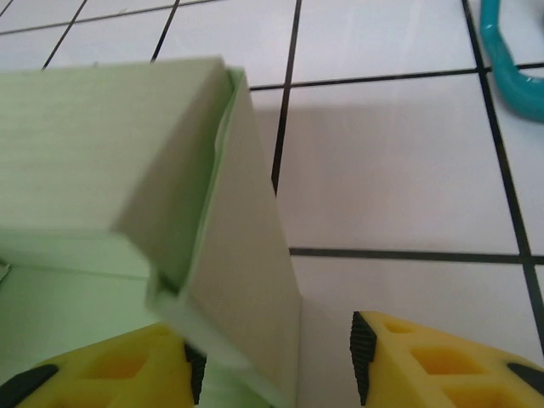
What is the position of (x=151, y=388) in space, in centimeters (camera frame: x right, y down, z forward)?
(-2.1, 3.2, 5.9)

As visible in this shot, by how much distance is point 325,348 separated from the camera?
0.123m

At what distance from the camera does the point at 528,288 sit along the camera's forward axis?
11.7 centimetres

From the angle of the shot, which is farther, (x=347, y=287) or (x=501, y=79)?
(x=501, y=79)

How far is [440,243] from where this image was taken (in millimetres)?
132

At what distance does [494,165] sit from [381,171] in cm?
4.6

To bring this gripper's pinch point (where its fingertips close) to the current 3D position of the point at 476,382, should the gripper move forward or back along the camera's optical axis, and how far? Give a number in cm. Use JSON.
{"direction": "back", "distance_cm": 3.6}

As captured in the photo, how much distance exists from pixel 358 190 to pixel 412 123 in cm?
4.5

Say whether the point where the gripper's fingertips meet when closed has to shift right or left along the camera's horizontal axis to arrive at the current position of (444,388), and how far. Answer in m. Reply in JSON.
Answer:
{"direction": "right", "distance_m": 0.027}

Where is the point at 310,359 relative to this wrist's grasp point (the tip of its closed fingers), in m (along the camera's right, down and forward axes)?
(0.012, 0.021, 0.029)

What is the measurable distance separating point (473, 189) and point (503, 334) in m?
0.057

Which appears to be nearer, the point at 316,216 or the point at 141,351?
the point at 141,351

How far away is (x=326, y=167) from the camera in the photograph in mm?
160

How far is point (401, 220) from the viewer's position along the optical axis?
139 mm

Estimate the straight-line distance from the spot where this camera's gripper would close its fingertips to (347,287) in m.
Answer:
0.047

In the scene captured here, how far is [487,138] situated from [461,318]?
82mm

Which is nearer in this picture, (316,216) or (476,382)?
(476,382)

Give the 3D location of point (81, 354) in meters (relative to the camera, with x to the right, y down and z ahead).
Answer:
(-0.039, 0.030, 0.068)

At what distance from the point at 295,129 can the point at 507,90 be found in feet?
0.323

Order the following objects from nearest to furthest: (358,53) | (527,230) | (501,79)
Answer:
(527,230)
(501,79)
(358,53)

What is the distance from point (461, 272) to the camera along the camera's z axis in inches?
4.91

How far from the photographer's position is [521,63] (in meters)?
0.163

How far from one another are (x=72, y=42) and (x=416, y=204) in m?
0.290

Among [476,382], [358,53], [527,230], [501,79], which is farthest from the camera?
[358,53]

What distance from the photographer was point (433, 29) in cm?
18.8

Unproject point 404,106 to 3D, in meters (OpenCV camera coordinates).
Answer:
(0.066, -0.050, 0.167)

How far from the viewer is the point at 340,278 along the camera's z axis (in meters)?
0.134
